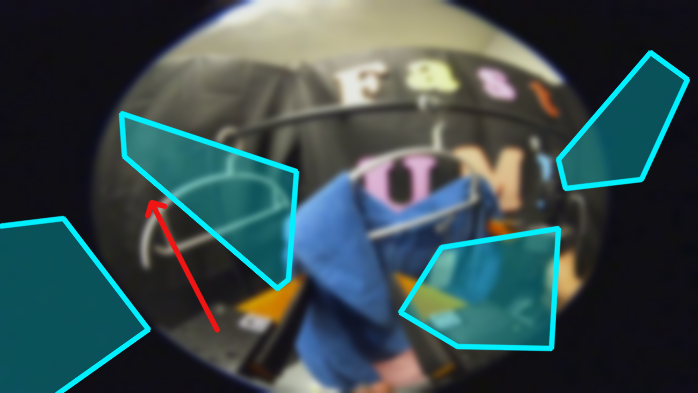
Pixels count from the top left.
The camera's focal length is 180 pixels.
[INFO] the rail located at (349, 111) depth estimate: 0.197 meters
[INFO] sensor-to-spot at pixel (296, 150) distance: 0.746 meters
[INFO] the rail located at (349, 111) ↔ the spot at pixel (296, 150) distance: 0.615 meters
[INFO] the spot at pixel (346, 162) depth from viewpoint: 0.691 meters
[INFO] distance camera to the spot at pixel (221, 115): 0.445 meters
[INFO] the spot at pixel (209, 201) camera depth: 0.437 meters
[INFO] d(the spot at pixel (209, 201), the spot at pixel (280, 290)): 0.534 meters
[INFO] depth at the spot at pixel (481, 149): 0.495 meters
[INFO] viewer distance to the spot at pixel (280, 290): 0.107 meters
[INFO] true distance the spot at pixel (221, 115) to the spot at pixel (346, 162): 0.563 meters
